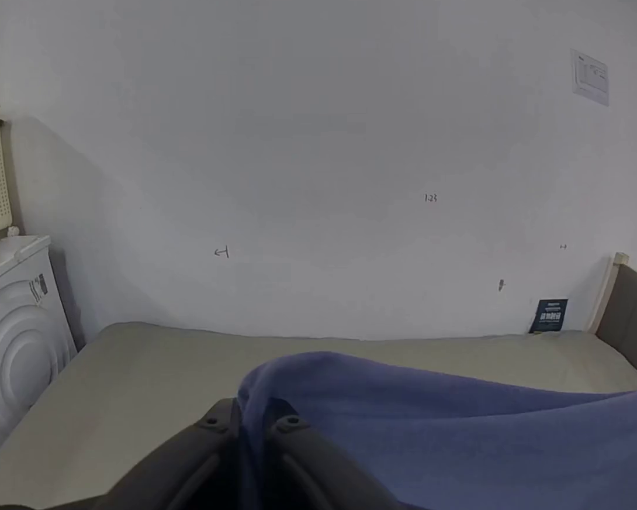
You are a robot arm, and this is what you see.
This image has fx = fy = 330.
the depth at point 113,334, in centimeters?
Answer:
92.0 centimeters
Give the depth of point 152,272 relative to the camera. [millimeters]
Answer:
1024 millimeters
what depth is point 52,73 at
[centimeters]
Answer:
75.1 centimeters
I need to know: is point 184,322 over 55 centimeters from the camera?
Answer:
yes
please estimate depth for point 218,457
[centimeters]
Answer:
7.6 centimeters
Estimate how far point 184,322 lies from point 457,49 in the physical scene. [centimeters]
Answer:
127.0 centimeters
